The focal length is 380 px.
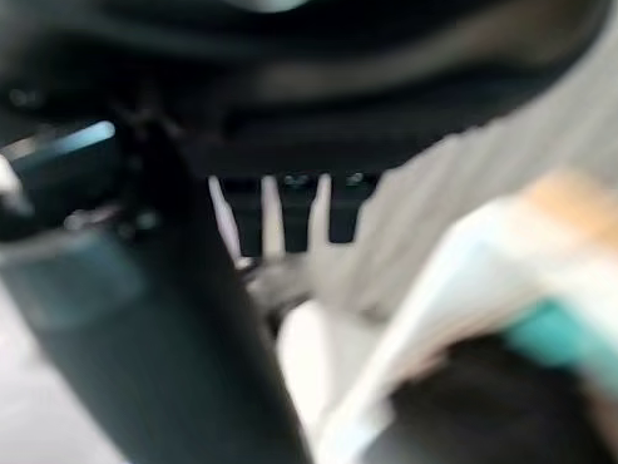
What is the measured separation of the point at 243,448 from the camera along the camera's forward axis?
6.1 centimetres

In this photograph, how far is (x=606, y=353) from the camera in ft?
0.656

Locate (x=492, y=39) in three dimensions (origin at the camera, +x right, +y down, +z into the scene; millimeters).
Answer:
(24, -25, 52)

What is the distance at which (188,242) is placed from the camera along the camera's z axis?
52 millimetres

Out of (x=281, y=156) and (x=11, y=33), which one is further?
(x=281, y=156)

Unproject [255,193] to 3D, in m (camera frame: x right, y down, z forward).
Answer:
(-0.015, -0.010, 0.106)

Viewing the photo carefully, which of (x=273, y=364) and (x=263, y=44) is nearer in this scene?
(x=263, y=44)

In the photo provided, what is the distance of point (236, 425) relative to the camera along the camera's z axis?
5.9 cm

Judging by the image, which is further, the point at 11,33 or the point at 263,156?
the point at 263,156

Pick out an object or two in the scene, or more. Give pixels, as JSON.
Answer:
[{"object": "basket", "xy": [421, 325]}, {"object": "black garment", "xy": [484, 452]}]

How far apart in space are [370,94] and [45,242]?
0.046 meters

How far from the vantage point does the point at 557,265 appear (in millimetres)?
149

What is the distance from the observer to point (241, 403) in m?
0.059

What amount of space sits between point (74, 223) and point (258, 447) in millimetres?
46

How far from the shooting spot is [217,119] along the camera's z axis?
0.053 m

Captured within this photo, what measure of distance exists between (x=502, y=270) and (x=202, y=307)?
0.545 ft

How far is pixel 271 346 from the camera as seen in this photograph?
6.8 cm
